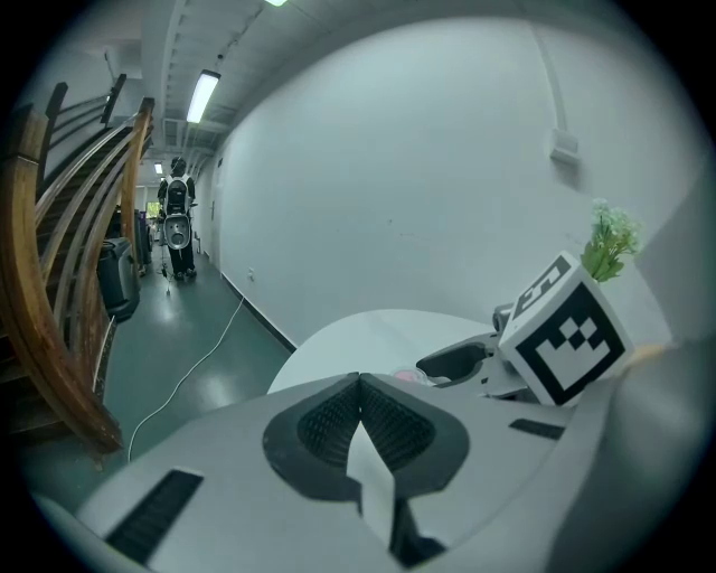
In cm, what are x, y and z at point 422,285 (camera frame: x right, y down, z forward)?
(22.3, -0.9, 55.7)

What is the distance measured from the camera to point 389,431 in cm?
7.1

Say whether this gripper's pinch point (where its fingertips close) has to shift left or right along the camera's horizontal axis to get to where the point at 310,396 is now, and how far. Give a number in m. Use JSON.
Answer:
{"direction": "left", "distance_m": 0.032}

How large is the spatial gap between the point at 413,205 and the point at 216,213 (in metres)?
2.892

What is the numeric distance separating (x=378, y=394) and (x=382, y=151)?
0.740m

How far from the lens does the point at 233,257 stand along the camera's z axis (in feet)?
5.521

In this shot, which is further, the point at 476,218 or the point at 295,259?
the point at 295,259

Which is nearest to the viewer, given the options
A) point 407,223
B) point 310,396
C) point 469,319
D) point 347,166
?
point 310,396

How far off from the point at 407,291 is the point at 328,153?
73.7 centimetres

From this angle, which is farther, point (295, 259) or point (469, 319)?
point (295, 259)

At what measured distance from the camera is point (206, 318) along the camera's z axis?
128.1cm

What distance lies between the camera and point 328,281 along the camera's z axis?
81.9 cm

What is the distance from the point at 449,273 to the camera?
496 millimetres

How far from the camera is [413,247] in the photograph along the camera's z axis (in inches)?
21.68

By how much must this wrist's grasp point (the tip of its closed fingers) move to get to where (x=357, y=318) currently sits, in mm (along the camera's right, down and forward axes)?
(-8, 7, 224)

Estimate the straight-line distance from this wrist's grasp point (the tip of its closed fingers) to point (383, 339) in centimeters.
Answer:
18.1

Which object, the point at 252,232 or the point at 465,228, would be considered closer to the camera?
the point at 465,228

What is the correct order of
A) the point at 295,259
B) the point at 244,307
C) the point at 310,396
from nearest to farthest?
the point at 310,396, the point at 295,259, the point at 244,307

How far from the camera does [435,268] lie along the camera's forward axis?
519mm

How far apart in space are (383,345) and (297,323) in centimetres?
92.3

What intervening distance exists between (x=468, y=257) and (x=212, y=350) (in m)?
1.644

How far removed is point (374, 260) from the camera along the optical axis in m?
0.649

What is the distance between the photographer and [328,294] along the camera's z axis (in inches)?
32.92

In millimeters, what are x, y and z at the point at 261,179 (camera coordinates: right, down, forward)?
(-749, -850, 1071)

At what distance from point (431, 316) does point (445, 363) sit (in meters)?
0.221

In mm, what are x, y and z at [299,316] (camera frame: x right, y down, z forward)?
(-371, 176, 1032)

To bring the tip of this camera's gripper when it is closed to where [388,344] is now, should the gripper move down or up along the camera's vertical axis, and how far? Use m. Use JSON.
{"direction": "down", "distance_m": 0.041}
